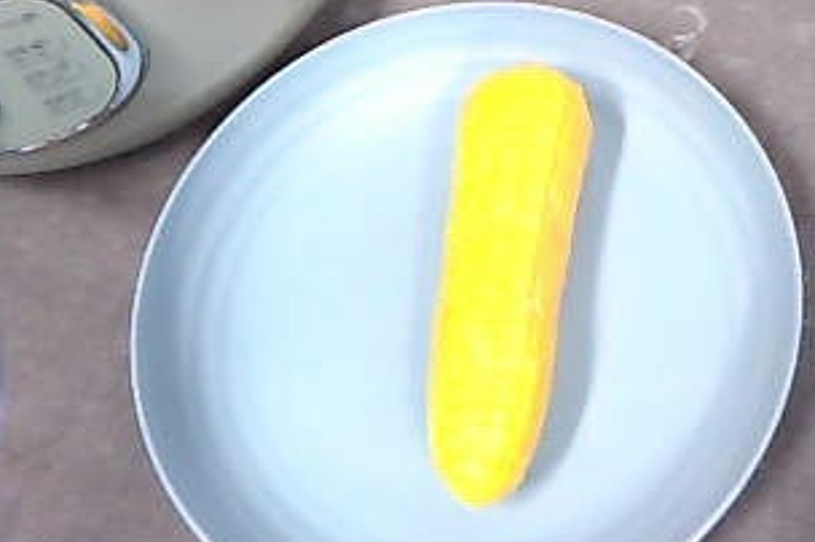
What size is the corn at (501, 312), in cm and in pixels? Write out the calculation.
Physical span: about 13.2 cm
Opposite edges: (477, 508), (532, 66)
Apparent span = sqrt((532 - 477)^2 + (508 - 66)^2) = 445 px
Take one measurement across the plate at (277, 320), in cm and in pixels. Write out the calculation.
Physical span: about 19.8 cm
Opposite edges: (132, 324), (802, 324)
Apparent span = 802 - 132 = 670 px
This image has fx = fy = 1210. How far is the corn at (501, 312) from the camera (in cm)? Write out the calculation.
Depth = focal length * physical span / apparent span = 1210 * 13.2 / 445 = 35.9 cm
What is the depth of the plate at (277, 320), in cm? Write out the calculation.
Depth = focal length * physical span / apparent span = 1210 * 19.8 / 670 = 35.8 cm
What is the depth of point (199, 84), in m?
0.397
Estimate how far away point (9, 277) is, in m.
0.420
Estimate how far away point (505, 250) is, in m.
0.346
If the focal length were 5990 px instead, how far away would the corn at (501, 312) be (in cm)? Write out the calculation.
Depth = focal length * physical span / apparent span = 5990 * 13.2 / 445 = 177.7 cm
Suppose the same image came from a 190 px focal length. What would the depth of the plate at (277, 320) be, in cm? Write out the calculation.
Depth = focal length * physical span / apparent span = 190 * 19.8 / 670 = 5.6 cm
